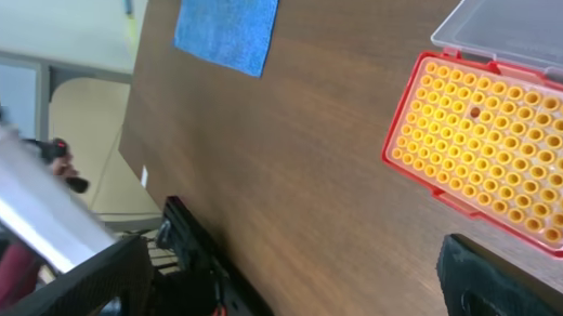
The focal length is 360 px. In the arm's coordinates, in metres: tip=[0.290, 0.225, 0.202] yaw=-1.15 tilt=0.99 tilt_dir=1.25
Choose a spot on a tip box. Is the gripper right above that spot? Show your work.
Tip box: at (512, 161)
Spot straight below the gripper: (497, 207)
Error right in the picture ≈ 0.008 m
Error up in the picture ≈ 0.026 m
Picture right, in the arm's axes = (cos(yaw), sin(yaw)) = (cos(-1.15), sin(-1.15)) = (0.408, -0.913)
Picture up, in the arm's axes = (-sin(yaw), cos(yaw)) = (0.913, 0.408)
Move = error right × picture right + error up × picture up = 0.008 × (0.408, -0.913) + 0.026 × (0.913, 0.408) = (0.027, 0.003) m
Target = tip + move = (0.290, 0.225) + (0.027, 0.003) = (0.317, 0.228) m
Length of the move = √(0.027² + 0.003²) = 0.027 m
Lined up (within 0.02 m)? 0.027 ≥ 0.02, so no
